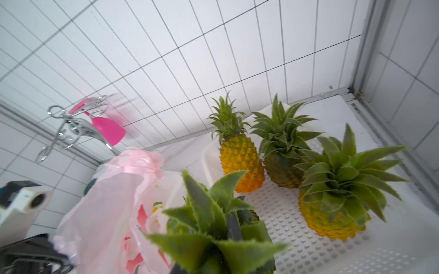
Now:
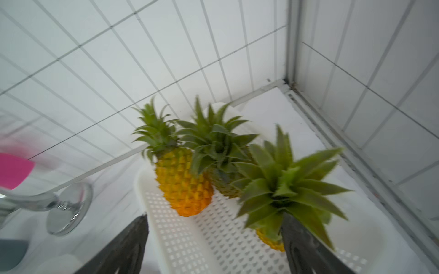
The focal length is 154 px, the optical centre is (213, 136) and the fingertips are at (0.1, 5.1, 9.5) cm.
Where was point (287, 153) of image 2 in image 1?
[353, 146]
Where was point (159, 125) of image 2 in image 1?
[230, 115]
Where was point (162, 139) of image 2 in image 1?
[232, 125]
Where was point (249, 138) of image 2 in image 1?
[312, 134]
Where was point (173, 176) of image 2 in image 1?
[236, 156]
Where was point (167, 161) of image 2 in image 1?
[233, 144]
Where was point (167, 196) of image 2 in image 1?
[227, 171]
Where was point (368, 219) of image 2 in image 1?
[421, 221]
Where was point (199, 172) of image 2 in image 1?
[263, 155]
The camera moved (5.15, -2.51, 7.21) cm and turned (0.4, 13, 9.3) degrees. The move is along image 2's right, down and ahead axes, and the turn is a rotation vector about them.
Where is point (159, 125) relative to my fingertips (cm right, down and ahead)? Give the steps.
Match in image 1: (230, 115)
Lens distortion: small
With the camera's turn undone = (230, 115) rotated by (-0.4, -13, -9.3) degrees = (192, 116)
Parallax in x = 192 - 159 = 33 px
Pixels from centre = 192 - 213 = -21 px
Depth = (focal length · move right - pixels from centre · move ahead) / parallax = (154 · 5.15 - (-21) · 7.21) / 33 = (793.1 - (-151.41)) / 33 = 944.51 / 33 = 28.6 cm
Right of the camera ≈ -10.1 cm
Down from the camera ≈ -1.9 cm
Offset = (right, down, depth) - fingertips = (-10.1, -1.9, 28.6) - (0.1, 5.1, 9.5) = (-10.2, -7.0, 19.1) cm
Between the fingers? no
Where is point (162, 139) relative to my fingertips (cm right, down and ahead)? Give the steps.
Match in image 1: (232, 125)
Lens distortion: small
With the camera's turn undone = (232, 125) rotated by (-0.4, -13, -9.3) degrees = (195, 126)
Parallax in x = 195 - 162 = 33 px
Pixels from centre = 195 - 213 = -18 px
Depth = (focal length · move right - pixels from centre · move ahead) / parallax = (154 · 5.15 - (-18) · 7.21) / 33 = (793.1 - (-129.78)) / 33 = 922.88 / 33 = 28.0 cm
Right of the camera = (x - centre x) · depth / focal length = (162 - 213) · 28.0 / 154 = -9.3 cm
Down from the camera = (y - centre y) · depth / focal length = (139 - 136) · 28.0 / 154 = 0.5 cm
Offset = (right, down, depth) - fingertips = (-9.3, 0.5, 28.0) - (0.1, 5.1, 9.5) = (-9.4, -4.6, 18.5) cm
Between the fingers? no
